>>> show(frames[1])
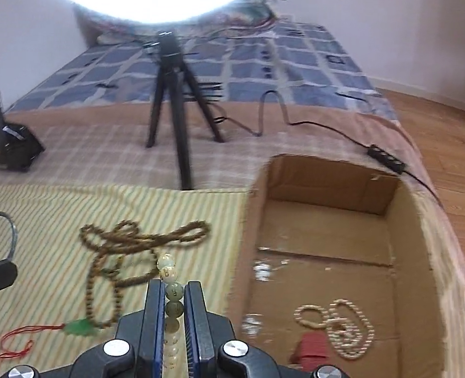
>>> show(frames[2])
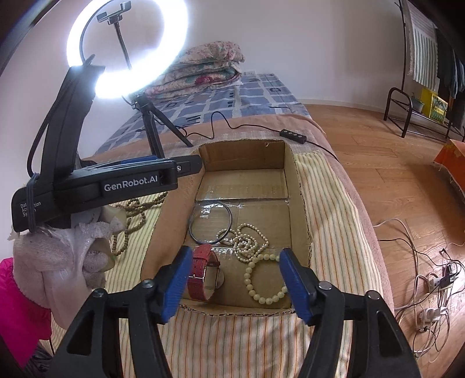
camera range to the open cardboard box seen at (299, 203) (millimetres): 207
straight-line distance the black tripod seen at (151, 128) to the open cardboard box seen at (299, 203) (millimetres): 331
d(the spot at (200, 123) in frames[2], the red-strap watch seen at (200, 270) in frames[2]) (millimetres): 560
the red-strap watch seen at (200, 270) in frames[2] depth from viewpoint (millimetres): 162
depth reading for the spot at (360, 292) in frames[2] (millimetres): 163
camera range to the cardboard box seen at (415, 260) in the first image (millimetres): 254
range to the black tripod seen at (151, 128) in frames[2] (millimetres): 335
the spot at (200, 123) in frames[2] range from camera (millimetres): 592
